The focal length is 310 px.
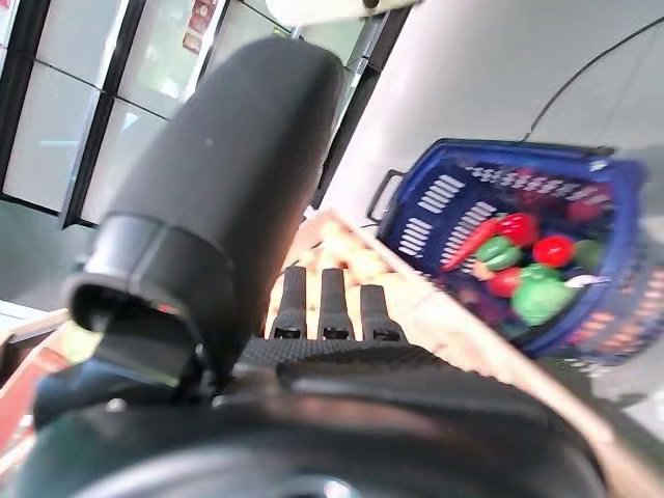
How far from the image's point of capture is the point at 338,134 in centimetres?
200.7

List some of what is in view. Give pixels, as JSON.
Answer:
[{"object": "basket", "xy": [436, 196]}]
